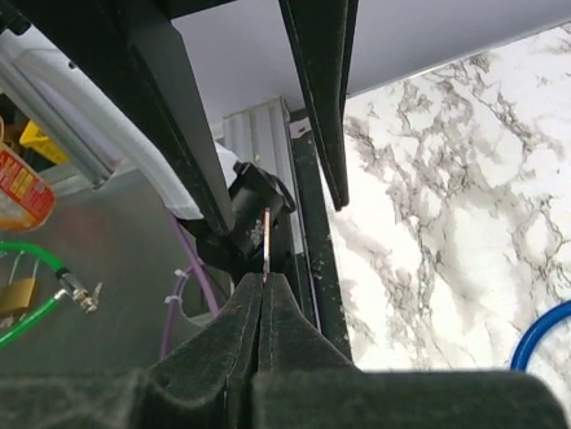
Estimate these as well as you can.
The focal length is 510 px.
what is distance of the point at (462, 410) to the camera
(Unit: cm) 3.2
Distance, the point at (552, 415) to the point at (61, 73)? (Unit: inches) 15.3
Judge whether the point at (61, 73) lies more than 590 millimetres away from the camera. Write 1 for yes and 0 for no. 0
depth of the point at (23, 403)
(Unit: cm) 3.3
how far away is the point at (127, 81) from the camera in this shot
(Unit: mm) 129
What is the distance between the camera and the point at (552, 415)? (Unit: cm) 3.2
